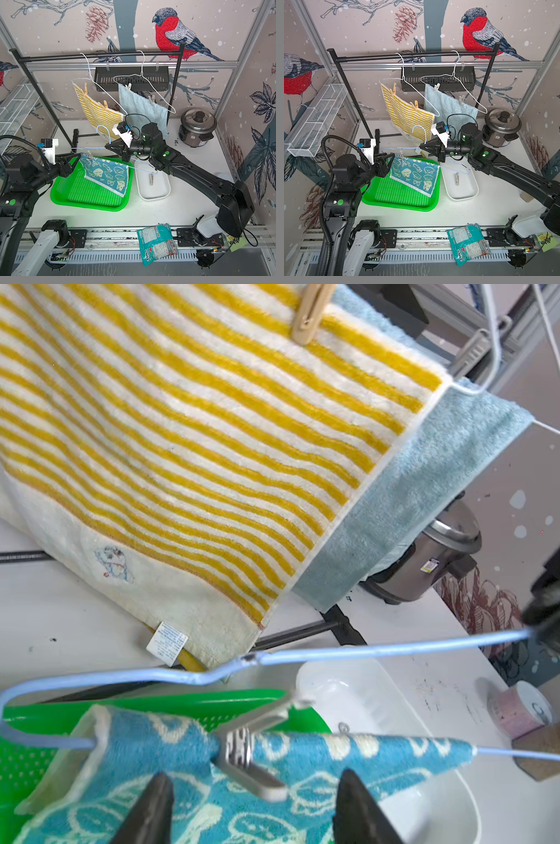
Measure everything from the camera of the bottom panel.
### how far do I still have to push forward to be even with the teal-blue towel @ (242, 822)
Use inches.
About 3.0 in

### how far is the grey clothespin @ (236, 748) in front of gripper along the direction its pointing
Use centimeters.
About 5.0 cm

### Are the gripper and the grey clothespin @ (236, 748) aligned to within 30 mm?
No

